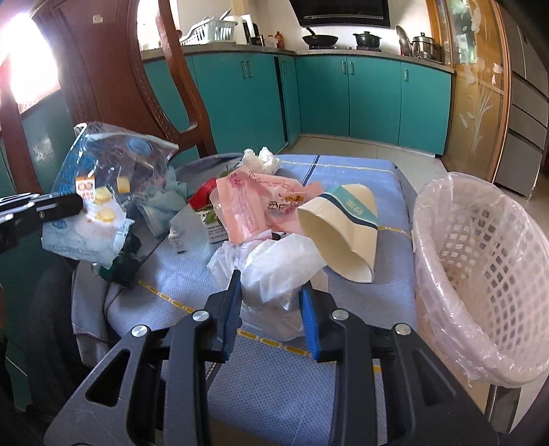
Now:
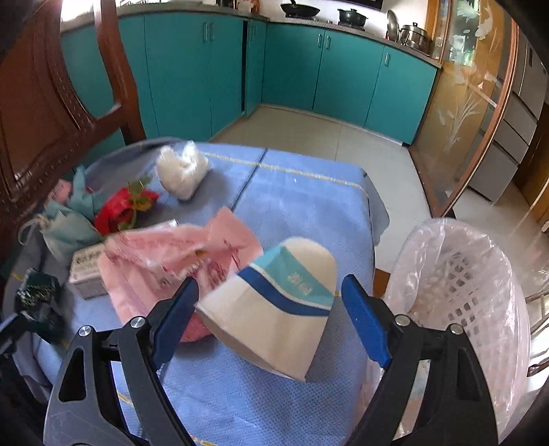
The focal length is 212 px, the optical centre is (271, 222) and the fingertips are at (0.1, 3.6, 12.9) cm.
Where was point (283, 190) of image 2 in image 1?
[336, 177]
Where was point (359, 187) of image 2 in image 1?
[390, 172]
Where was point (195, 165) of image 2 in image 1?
[271, 161]
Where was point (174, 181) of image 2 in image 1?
[257, 170]
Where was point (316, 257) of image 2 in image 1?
[361, 191]
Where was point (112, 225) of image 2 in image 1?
[209, 199]
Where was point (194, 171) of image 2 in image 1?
[270, 164]
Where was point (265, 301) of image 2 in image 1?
[337, 208]
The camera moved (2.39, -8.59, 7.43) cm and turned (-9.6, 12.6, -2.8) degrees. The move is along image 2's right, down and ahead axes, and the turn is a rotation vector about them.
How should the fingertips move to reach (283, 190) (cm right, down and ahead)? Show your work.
In image 1: (336, 177)
Lens distortion: small
Without the rotation = (336, 177) rotated by (9.6, -12.6, 2.8) degrees = (292, 143)
Parallax in y = 143 - 190 = -47 px
Pixels from centre = 143 - 222 = -79 px
Depth = (focal length * move down - pixels from centre * move ahead) / parallax = (212 * (-8.59) - (-79) * 7.43) / (-47) = (-1821.08 - (-586.97)) / (-47) = -1234.11 / (-47) = 26.3 cm
Right of the camera = (x - centre x) * depth / focal length = (283 - 271) * 26.3 / 212 = 1.5 cm
Down from the camera = (y - centre y) * depth / focal length = (190 - 222) * 26.3 / 212 = -4.0 cm
Offset = (right, down, depth) - fingertips = (1.5, -4.0, 26.3) - (0.1, 3.6, 12.9) = (1.4, -7.6, 13.4) cm
Between the fingers? no
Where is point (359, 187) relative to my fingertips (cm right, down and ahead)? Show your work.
In image 1: (390, 172)
Lens distortion: too large to triangulate
Depth by eye ~ 26.3 cm
Right of the camera ~ 11.7 cm
Down from the camera ~ -4.6 cm
Offset = (right, down, depth) - fingertips = (11.7, -4.6, 26.3) - (0.1, 3.6, 12.9) = (11.6, -8.2, 13.4) cm
Between the fingers? no
